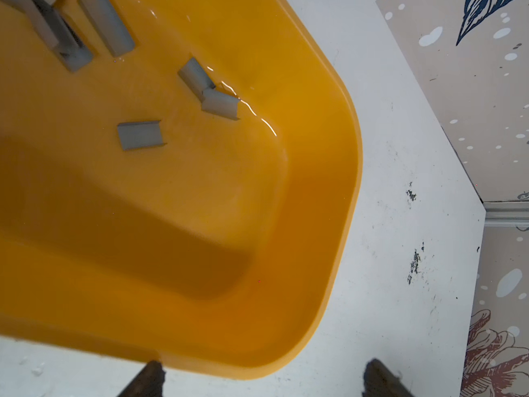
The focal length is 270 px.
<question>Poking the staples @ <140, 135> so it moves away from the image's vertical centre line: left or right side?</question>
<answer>right</answer>
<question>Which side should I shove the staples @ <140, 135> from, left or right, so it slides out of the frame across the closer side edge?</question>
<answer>right</answer>
